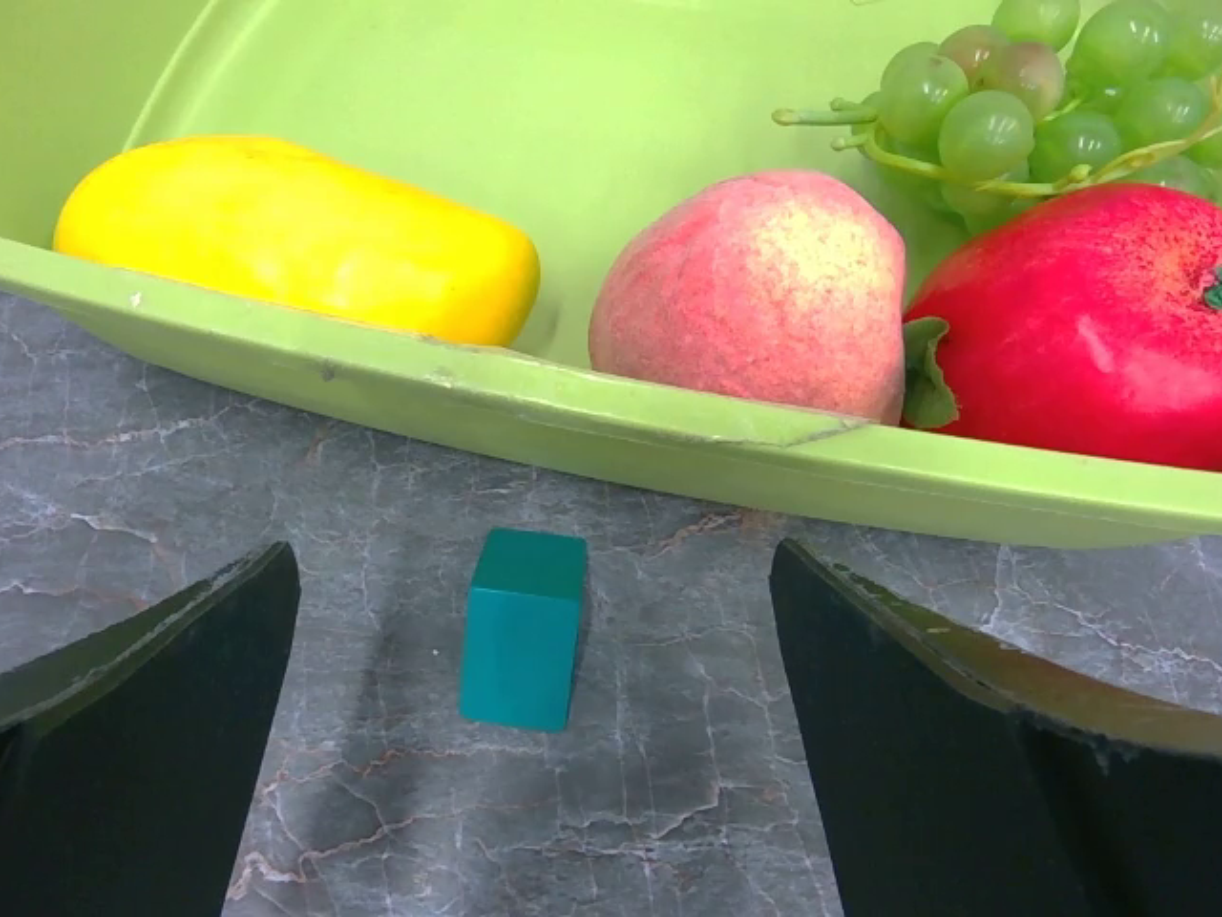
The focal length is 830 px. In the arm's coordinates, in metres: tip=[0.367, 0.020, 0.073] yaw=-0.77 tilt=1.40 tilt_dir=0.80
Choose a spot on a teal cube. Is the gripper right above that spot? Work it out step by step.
Teal cube: at (526, 627)
Where the gripper would land: (536, 633)
Gap right in the image ≈ -0.002 m
Gap up in the image ≈ 0.002 m
Image right, in the arm's axes = (cos(yaw), sin(yaw)) = (cos(-0.77), sin(-0.77)) = (0.718, -0.696)
Image up, in the arm's axes = (-sin(yaw), cos(yaw)) = (0.696, 0.718)
Move = gap right × image right + gap up × image up = -0.002 × (0.718, -0.696) + 0.002 × (0.696, 0.718) = (0.000, 0.003) m
Goal = tip + move = (0.367, 0.020) + (0.000, 0.003) = (0.367, 0.023) m
Length of the move = √(0.000² + 0.003²) = 0.003 m
Lined up (within 0.02 m)? 0.003 < 0.02, so yes
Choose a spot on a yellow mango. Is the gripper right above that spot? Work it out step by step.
Yellow mango: at (298, 234)
Where the gripper would land: (536, 633)
Gap right in the image ≈ -0.054 m
Gap up in the image ≈ 0.081 m
Image right, in the arm's axes = (cos(yaw), sin(yaw)) = (cos(-0.77), sin(-0.77)) = (0.718, -0.696)
Image up, in the arm's axes = (-sin(yaw), cos(yaw)) = (0.696, 0.718)
Move = gap right × image right + gap up × image up = -0.054 × (0.718, -0.696) + 0.081 × (0.696, 0.718) = (0.018, 0.096) m
Goal = tip + move = (0.367, 0.020) + (0.018, 0.096) = (0.385, 0.116) m
Length of the move = √(0.018² + 0.096²) = 0.098 m
Lined up (within 0.02 m)? 0.098 ≥ 0.02, so no
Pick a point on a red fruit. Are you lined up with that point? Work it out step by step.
Red fruit: at (1106, 331)
Where the gripper would land: (536, 633)
Gap right in the image ≈ 0.109 m
Gap up in the image ≈ 0.040 m
Image right, in the arm's axes = (cos(yaw), sin(yaw)) = (cos(-0.77), sin(-0.77)) = (0.718, -0.696)
Image up, in the arm's axes = (-sin(yaw), cos(yaw)) = (0.696, 0.718)
Move = gap right × image right + gap up × image up = 0.109 × (0.718, -0.696) + 0.040 × (0.696, 0.718) = (0.106, -0.047) m
Goal = tip + move = (0.367, 0.020) + (0.106, -0.047) = (0.473, -0.027) m
Length of the move = √(0.106² + (-0.047)²) = 0.116 m
Lined up (within 0.02 m)? 0.116 ≥ 0.02, so no
